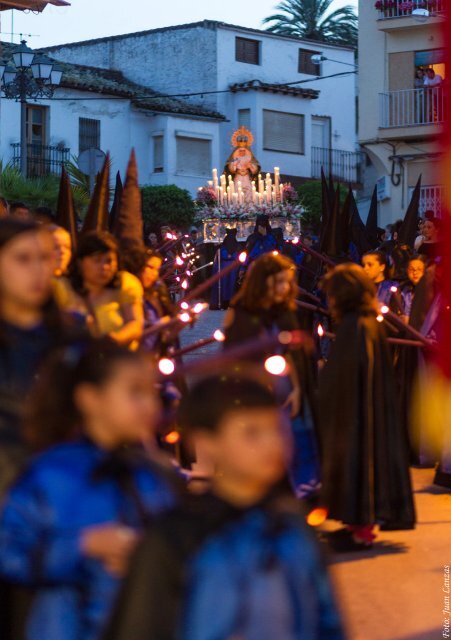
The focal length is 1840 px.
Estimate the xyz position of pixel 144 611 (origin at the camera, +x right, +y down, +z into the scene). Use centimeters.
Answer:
(-16, 59, 371)

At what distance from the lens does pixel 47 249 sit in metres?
5.63

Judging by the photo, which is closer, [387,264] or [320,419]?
[320,419]

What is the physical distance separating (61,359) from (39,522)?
417 mm

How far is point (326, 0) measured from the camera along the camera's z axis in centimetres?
7617

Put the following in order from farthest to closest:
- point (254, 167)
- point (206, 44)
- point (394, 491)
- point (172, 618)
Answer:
point (206, 44) → point (254, 167) → point (394, 491) → point (172, 618)

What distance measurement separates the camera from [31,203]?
30.7 metres

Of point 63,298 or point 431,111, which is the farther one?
point 431,111

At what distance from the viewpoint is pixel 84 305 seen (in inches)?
320

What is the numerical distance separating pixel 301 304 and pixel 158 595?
30.6ft

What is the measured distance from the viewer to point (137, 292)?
876 centimetres

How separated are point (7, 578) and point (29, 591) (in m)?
0.12

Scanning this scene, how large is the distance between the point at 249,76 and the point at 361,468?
57.6 m

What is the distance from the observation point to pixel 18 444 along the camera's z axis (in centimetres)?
519

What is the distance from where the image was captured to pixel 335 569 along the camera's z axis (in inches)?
362

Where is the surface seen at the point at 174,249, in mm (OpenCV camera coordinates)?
(-794, -1097, 28618)

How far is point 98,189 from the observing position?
10658mm

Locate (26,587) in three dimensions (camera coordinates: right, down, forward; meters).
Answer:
(-0.47, 0.63, 4.36)

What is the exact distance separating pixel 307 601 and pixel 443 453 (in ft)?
28.9

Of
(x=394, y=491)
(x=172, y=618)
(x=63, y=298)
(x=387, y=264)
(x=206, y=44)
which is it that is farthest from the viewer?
(x=206, y=44)

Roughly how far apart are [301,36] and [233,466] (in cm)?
7385

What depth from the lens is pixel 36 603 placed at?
4347mm

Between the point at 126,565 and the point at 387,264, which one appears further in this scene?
the point at 387,264
